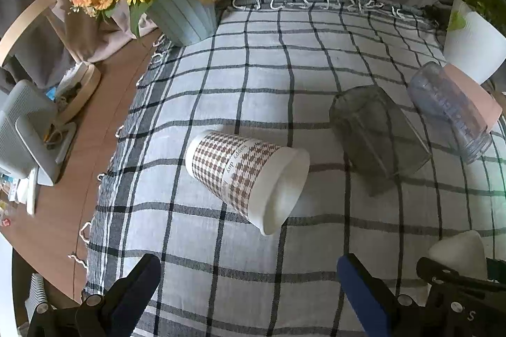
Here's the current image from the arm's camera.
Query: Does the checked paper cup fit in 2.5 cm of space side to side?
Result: No
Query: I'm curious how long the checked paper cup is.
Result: Around 10.4 cm
